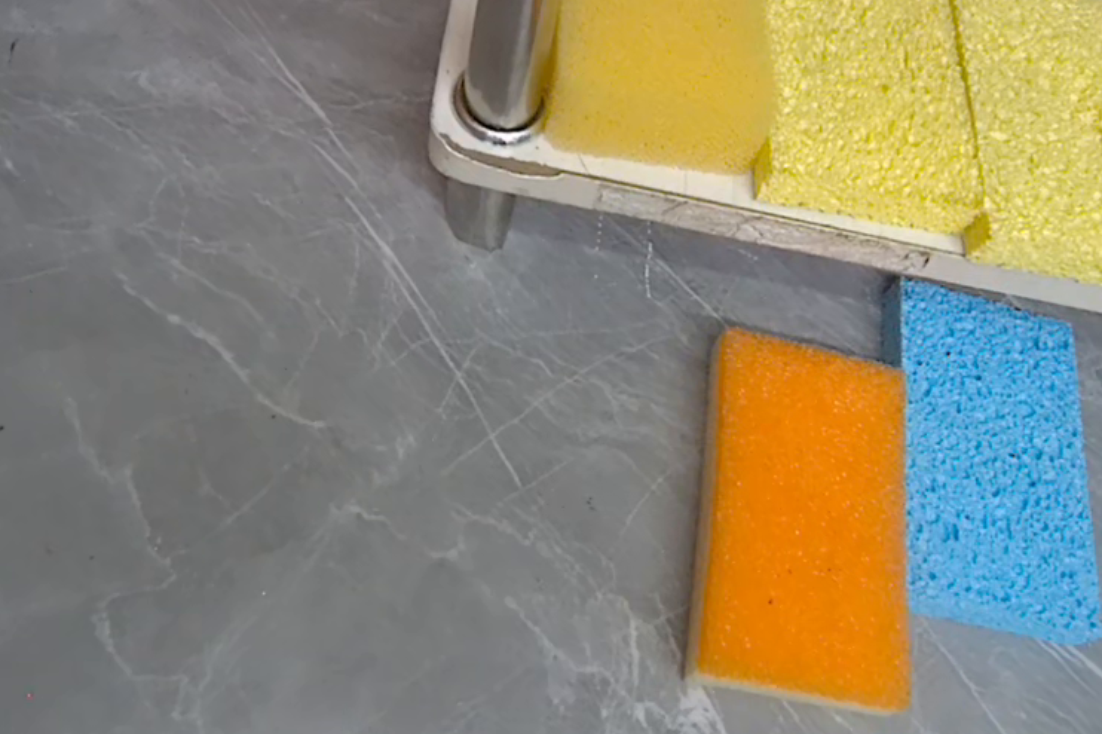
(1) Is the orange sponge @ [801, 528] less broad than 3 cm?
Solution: no
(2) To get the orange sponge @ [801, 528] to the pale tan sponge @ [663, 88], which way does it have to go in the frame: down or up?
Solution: up
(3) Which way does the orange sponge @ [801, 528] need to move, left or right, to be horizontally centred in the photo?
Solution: left
